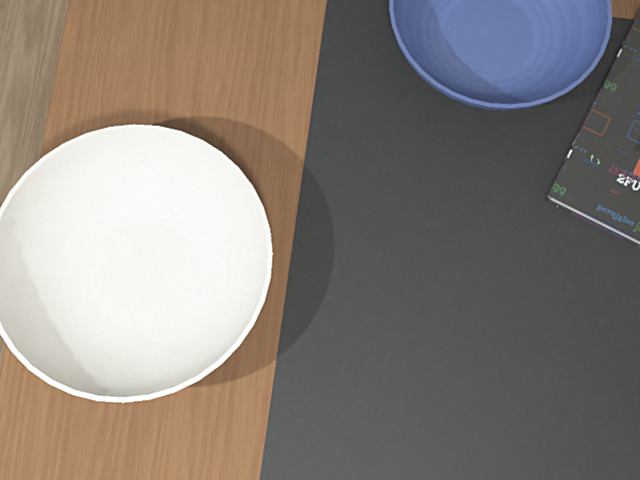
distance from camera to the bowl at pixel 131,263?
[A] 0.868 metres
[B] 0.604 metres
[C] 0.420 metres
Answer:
B
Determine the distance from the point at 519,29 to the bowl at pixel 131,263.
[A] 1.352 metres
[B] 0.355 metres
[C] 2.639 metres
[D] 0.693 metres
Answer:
B
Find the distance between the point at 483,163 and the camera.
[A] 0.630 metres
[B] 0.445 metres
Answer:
A
